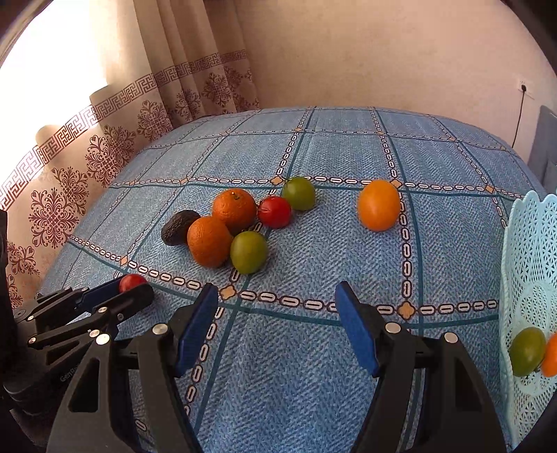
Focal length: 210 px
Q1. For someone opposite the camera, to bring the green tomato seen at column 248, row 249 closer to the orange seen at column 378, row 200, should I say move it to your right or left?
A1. Left

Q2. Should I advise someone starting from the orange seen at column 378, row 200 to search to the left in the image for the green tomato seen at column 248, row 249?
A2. Yes

